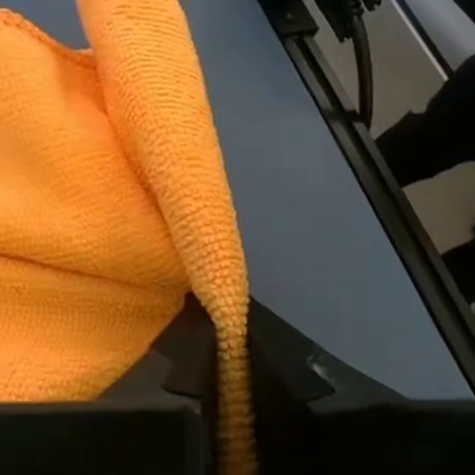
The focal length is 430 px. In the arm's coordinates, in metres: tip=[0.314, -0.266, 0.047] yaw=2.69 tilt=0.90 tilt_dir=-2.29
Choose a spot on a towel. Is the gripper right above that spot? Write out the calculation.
Towel: at (212, 310)
Where the gripper would land: (176, 353)
Error right in the picture ~ -0.009 m (measured in the arm's xy plane; from this camera angle, the point appears right of the landing spot)
Error up in the picture ~ -0.005 m (measured in the arm's xy plane; from this camera angle, the point appears above the landing spot)
Picture right, in the arm's axes = (cos(yaw), sin(yaw)) = (cos(2.69), sin(2.69)) = (-0.900, 0.436)
Picture up, in the arm's axes = (-sin(yaw), cos(yaw)) = (-0.436, -0.900)
Move = error right * picture right + error up * picture up = -0.009 * (-0.900, 0.436) + (-0.005) * (-0.436, -0.900) = (0.010, 0.001) m
New position = tip + move = (0.314, -0.266) + (0.010, 0.001) = (0.324, -0.265) m
Length of the move = sqrt(0.010**2 + 0.001**2) = 0.010 m
Lined up (within 0.02 m)? 0.010 < 0.02, so yes
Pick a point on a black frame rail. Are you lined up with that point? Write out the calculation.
Black frame rail: at (379, 171)
Where the gripper would land: (176, 353)
Error right in the picture ~ 0.097 m
Error up in the picture ~ 0.091 m
Picture right, in the arm's axes = (cos(yaw), sin(yaw)) = (cos(2.69), sin(2.69)) = (-0.900, 0.436)
Picture up, in the arm's axes = (-sin(yaw), cos(yaw)) = (-0.436, -0.900)
Move = error right * picture right + error up * picture up = 0.097 * (-0.900, 0.436) + 0.091 * (-0.436, -0.900) = (-0.127, -0.040) m
New position = tip + move = (0.314, -0.266) + (-0.127, -0.040) = (0.187, -0.306) m
Length of the move = sqrt((-0.127)**2 + (-0.040)**2) = 0.133 m
Lined up (within 0.02 m)? 0.133 >= 0.02, so no
